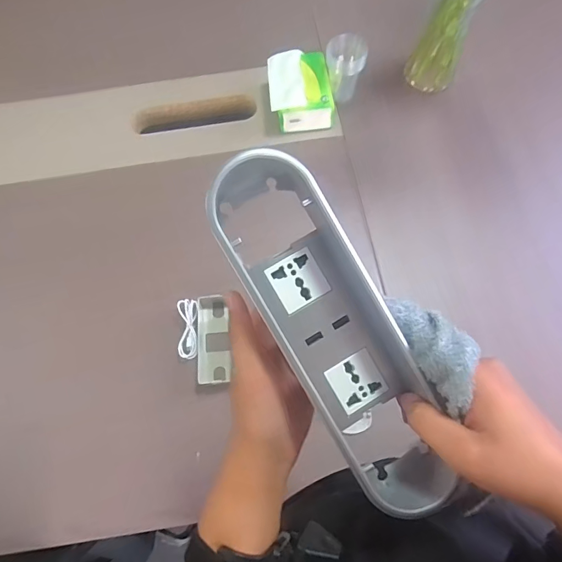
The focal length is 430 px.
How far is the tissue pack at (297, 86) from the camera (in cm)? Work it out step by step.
Edge pixels: (299, 49), (299, 132)
True span: about 16.2 cm
Span in pixels = 132 - 49 = 83 px
Depth = focal length * true span / span in pixels = 430 * 16.2 / 83 = 83.9 cm
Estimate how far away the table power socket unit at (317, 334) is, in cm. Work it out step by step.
Edge pixels: (236, 156), (435, 508)
True span: about 27.0 cm
Span in pixels = sqrt((435 - 236)^2 + (508 - 156)^2) = 404 px
Depth = focal length * true span / span in pixels = 430 * 27.0 / 404 = 28.7 cm
